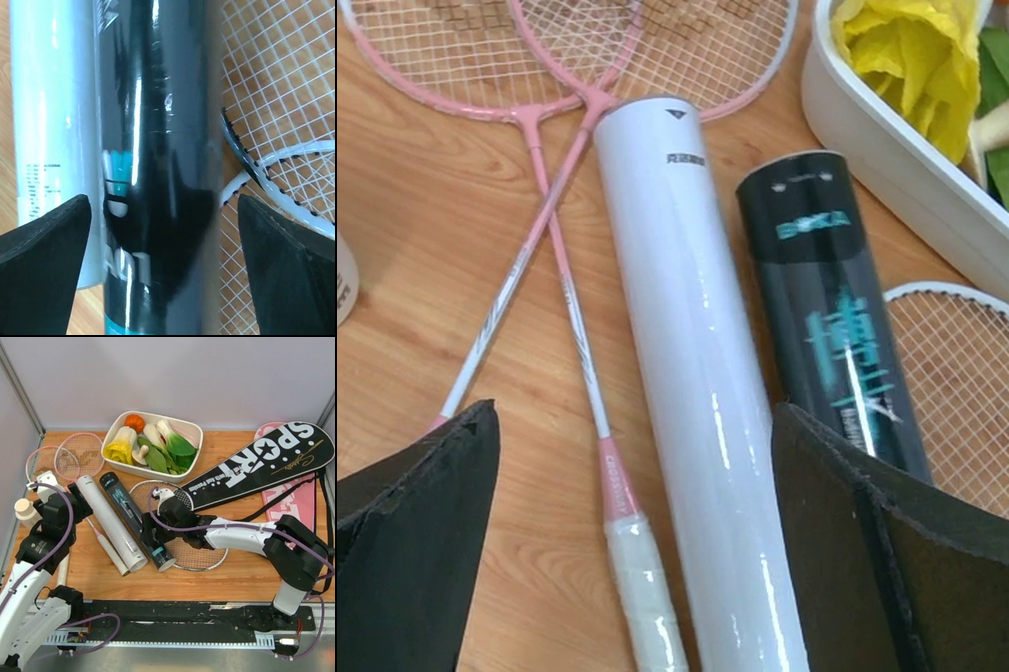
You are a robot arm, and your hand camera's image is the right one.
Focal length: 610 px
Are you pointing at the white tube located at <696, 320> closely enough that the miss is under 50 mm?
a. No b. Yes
a.
